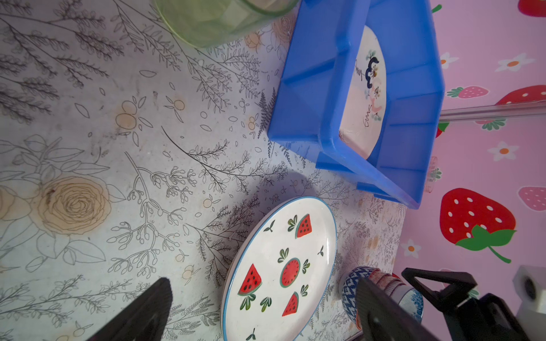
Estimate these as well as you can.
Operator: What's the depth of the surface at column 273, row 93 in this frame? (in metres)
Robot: Around 0.231 metres
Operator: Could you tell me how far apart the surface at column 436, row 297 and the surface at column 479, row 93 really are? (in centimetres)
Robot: Around 66.6 centimetres
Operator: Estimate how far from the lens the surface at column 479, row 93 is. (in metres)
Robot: Around 0.596 metres
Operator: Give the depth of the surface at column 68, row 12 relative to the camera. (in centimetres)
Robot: Around 12.0 centimetres
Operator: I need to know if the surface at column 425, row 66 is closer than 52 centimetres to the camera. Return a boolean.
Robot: True
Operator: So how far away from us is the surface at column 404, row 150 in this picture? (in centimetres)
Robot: Around 42.0 centimetres
